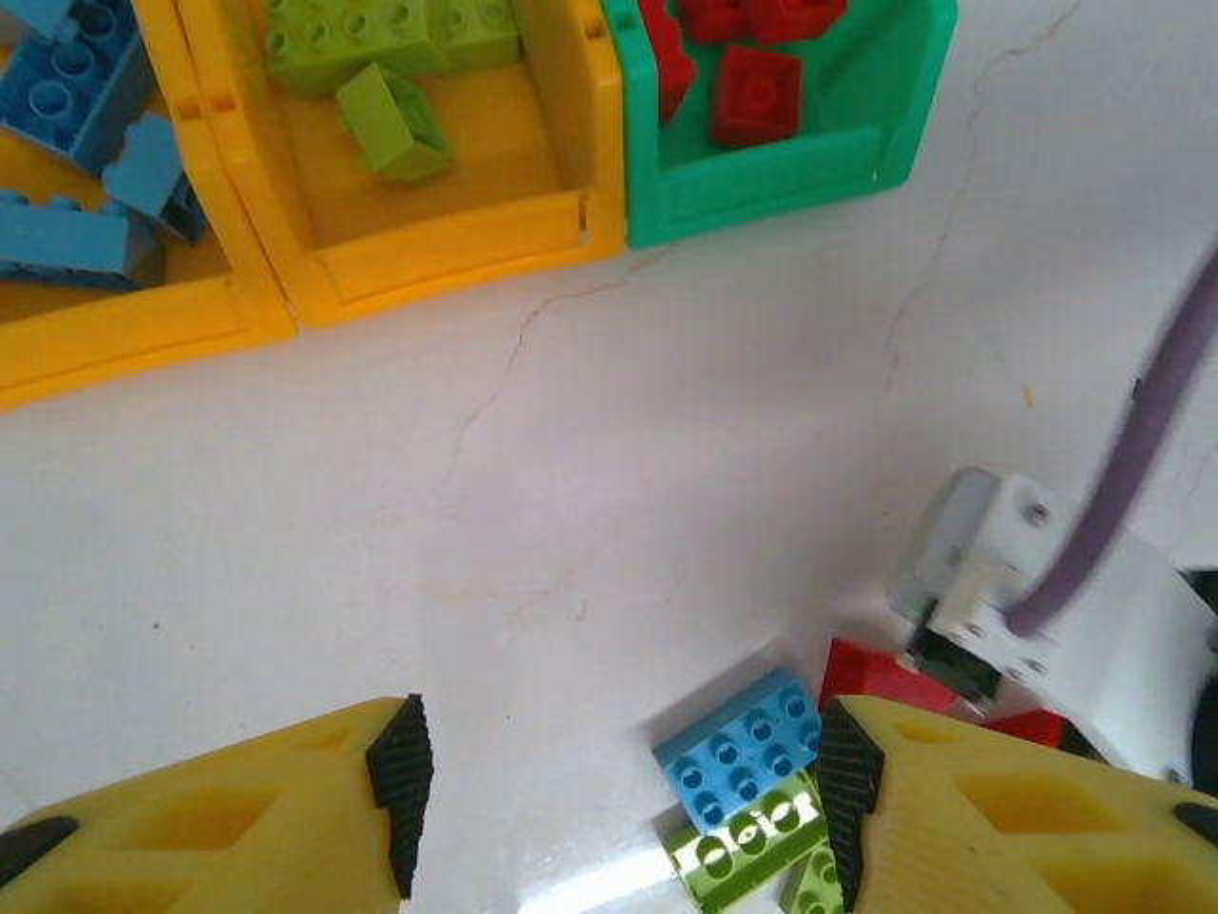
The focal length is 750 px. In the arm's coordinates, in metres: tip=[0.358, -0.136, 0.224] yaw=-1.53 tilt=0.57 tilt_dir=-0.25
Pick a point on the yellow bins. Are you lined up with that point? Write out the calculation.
Yellow bins: pixel (438, 248)
Spot straight below the gripper: (528, 596)
Offset right in the picture ≈ -0.032 m
Offset up in the picture ≈ 0.122 m
Picture right, in the arm's axes = (cos(yaw), sin(yaw)) = (cos(-1.53), sin(-1.53)) = (0.041, -0.999)
Picture up, in the arm's axes = (-sin(yaw), cos(yaw)) = (0.999, 0.041)
Move = offset right · picture right + offset up · picture up = -0.032 · (0.041, -0.999) + 0.122 · (0.999, 0.041) = (0.121, 0.037) m
Goal = tip + move = (0.358, -0.136) + (0.121, 0.037) = (0.479, -0.099) m
Distance to move = √(0.121² + 0.037²) = 0.127 m
Lined up (within 0.02 m)? 0.127 ≥ 0.02, so no
